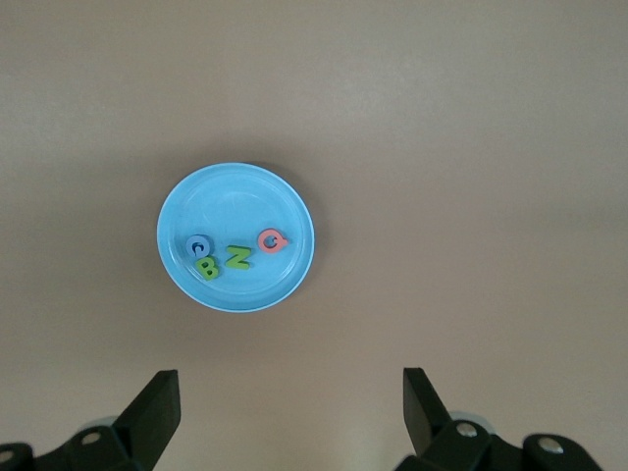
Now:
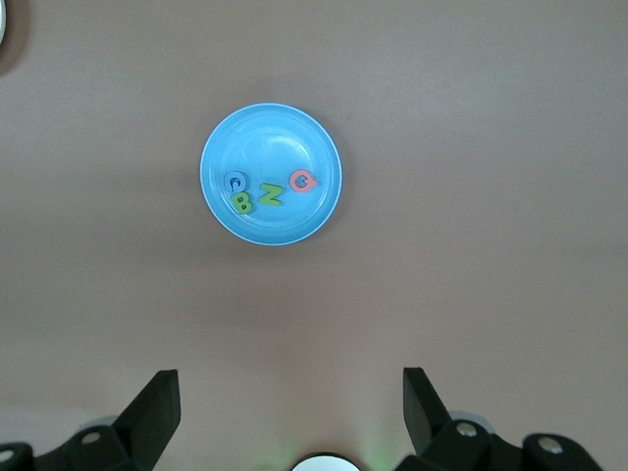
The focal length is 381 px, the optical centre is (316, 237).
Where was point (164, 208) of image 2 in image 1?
[121, 278]
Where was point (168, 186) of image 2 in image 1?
[123, 255]
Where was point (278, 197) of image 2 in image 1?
[246, 259]
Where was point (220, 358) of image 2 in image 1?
[197, 429]
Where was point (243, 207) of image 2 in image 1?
[209, 273]
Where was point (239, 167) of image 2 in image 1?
[201, 230]
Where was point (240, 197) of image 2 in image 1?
[205, 262]
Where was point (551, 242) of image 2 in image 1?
[538, 284]
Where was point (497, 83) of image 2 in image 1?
[472, 126]
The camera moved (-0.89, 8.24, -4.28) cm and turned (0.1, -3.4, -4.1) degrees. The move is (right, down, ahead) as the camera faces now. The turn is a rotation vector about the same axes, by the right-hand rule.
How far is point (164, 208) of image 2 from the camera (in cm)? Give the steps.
Match in image 1: (121, 278)
Lens distortion: small
Corrected for the turn = (121, 278) rotated by (-0.1, 3.4, 4.1) degrees = (146, 265)
Parallax in y = 265 − 208 = 57 px
Pixels from centre = 265 − 237 = 28 px
Depth = (focal length × move down − pixels from centre × move ahead) ÷ parallax = (381 × 8.24 − 28 × (-4.28)) ÷ 57 = (3139.44 − (-119.84)) ÷ 57 = 3259.28 ÷ 57 = 57.2 cm
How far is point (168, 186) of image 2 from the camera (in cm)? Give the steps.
Match in image 1: (123, 255)
Lens distortion: small
Corrected for the turn = (123, 255) rotated by (-0.1, 3.4, 4.1) degrees = (150, 242)
Parallax in y = 242 − 186 = 56 px
Pixels from centre = 242 − 237 = 5 px
Depth = (focal length × move down − pixels from centre × move ahead) ÷ parallax = (381 × 8.24 − 5 × (-4.28)) ÷ 56 = (3139.44 − (-21.4)) ÷ 56 = 3160.84 ÷ 56 = 56.4 cm
